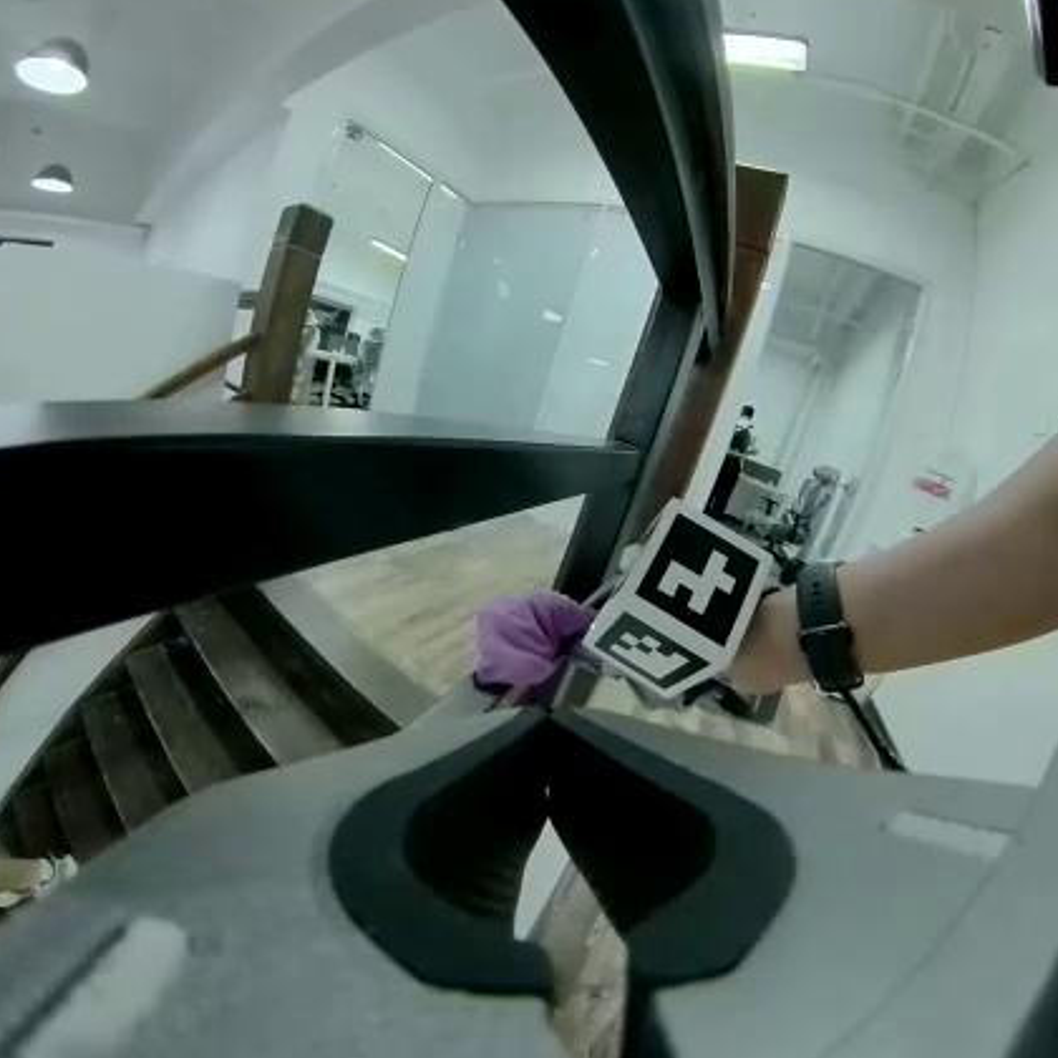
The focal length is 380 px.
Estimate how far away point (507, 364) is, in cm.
271.4
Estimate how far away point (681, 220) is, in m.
0.170
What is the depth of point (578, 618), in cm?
33.2
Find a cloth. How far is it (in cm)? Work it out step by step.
Position in the image: (527, 638)
Edges: (478, 623), (567, 662)
Size in the image = √((567 - 478)² + (662 - 623)²) = 97 px
Real size ≈ 8.8 cm
Depth = focal length × real size / size in the image = 380 × 8.8 / 97 = 34.5 cm
